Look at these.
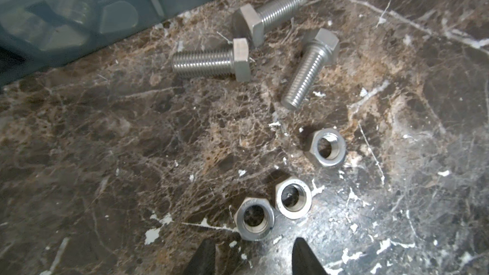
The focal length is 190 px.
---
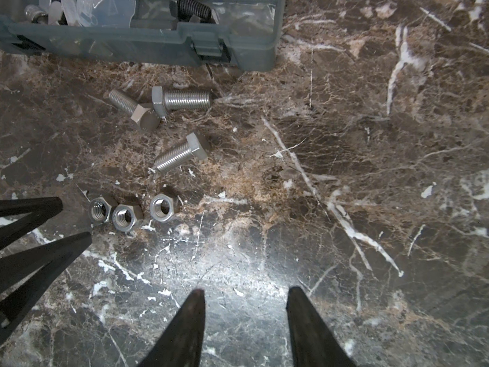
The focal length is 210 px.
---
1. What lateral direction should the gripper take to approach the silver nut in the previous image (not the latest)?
right
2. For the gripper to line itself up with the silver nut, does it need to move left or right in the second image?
left
